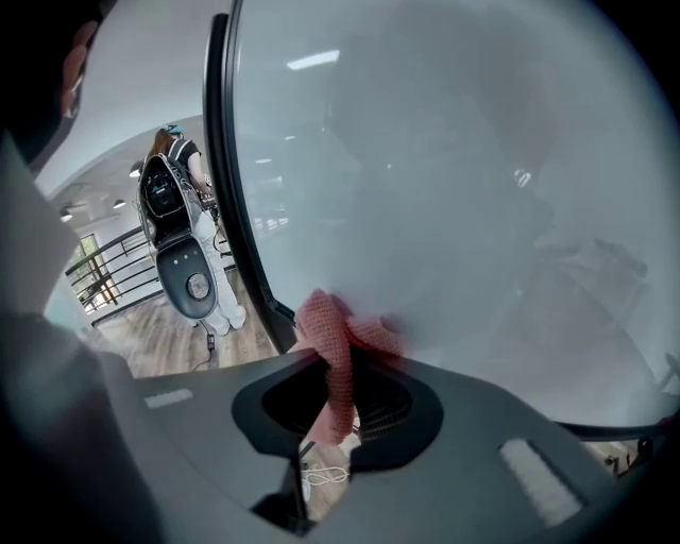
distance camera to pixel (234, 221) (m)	0.143
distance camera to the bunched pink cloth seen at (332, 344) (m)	0.070
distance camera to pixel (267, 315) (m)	0.202
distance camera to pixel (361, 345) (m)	0.075
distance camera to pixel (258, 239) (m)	0.140
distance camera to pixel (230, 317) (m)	1.088
